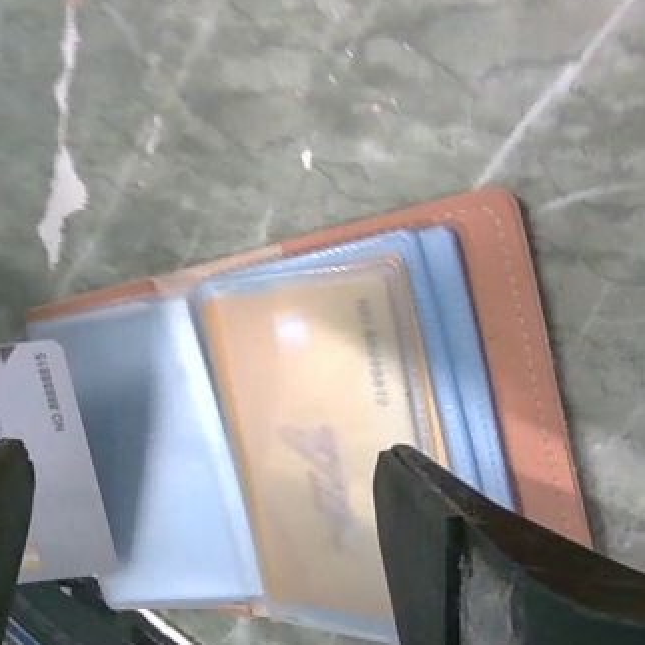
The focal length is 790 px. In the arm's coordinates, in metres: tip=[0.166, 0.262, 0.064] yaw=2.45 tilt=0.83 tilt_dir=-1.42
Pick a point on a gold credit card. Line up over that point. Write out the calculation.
Gold credit card: pixel (318, 358)
Spot straight below the gripper: (341, 383)
Gap right in the image ≈ -0.007 m
Gap up in the image ≈ 0.005 m
Image right, in the arm's axes = (cos(yaw), sin(yaw)) = (cos(2.45), sin(2.45)) = (-0.770, 0.638)
Image up, in the arm's axes = (-sin(yaw), cos(yaw)) = (-0.638, -0.770)
Move = gap right × image right + gap up × image up = -0.007 × (-0.770, 0.638) + 0.005 × (-0.638, -0.770) = (0.002, -0.008) m
New position = tip + move = (0.166, 0.262) + (0.002, -0.008) = (0.168, 0.254) m
Distance to move = √(0.002² + (-0.008)²) = 0.008 m
Already lined up (within 0.02 m)? 0.008 < 0.02, so yes
